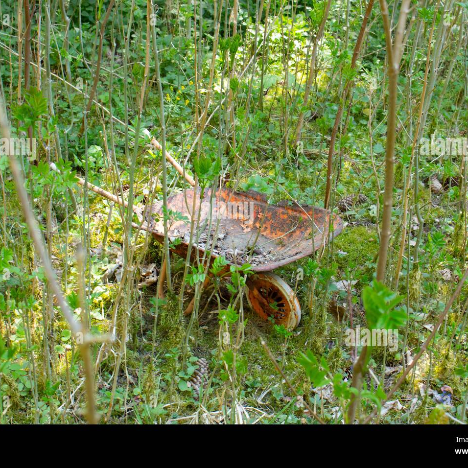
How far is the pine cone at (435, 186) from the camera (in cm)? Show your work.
Opposite edges: (435, 175), (435, 193)
Physical size ≈ 15.3 cm
Size in pixels = 193 - 175 = 18 px
Focal length ≈ 540 px
Depth = focal length · physical size / size in pixels = 540 · 15.3 / 18 = 459.0 cm
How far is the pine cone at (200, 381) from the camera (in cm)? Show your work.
Opposite edges: (207, 361), (192, 394)
Physical size ≈ 19.4 cm
Size in pixels = √((207 - 192)² + (394 - 361)²) = 36 px
Depth = focal length · physical size / size in pixels = 540 · 19.4 / 36 = 291.0 cm
